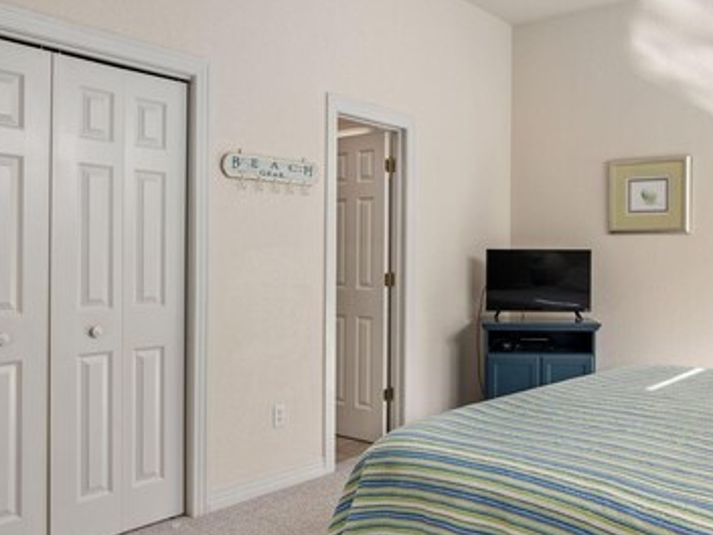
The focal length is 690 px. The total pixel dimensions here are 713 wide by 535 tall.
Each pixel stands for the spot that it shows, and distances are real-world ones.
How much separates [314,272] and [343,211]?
960mm

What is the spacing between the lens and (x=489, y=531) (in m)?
1.47

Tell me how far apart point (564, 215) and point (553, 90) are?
93cm

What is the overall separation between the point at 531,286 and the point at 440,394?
965 mm

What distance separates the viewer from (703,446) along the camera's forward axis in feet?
5.30

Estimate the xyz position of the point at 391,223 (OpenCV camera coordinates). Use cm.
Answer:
(24, -28, 444)

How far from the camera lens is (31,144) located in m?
2.86

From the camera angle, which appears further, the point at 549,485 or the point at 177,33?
the point at 177,33

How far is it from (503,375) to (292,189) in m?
1.83

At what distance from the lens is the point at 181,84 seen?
335 centimetres

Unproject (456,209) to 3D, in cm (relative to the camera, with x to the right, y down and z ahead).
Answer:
(70, -40, 477)

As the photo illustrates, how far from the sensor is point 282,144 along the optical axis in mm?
3672

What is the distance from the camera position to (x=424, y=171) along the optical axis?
177 inches

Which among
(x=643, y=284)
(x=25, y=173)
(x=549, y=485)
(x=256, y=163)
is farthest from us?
(x=643, y=284)

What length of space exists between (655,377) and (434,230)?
7.26ft

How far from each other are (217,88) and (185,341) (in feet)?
3.93

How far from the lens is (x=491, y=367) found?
4.45 m

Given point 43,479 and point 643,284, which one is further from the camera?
point 643,284

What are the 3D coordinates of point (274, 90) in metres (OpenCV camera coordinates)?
(-0.40, -0.91, 3.64)

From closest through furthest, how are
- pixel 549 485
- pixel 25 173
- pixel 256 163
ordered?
pixel 549 485 → pixel 25 173 → pixel 256 163

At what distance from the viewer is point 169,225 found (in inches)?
130

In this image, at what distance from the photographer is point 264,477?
3.62m

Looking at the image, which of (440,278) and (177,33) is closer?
(177,33)
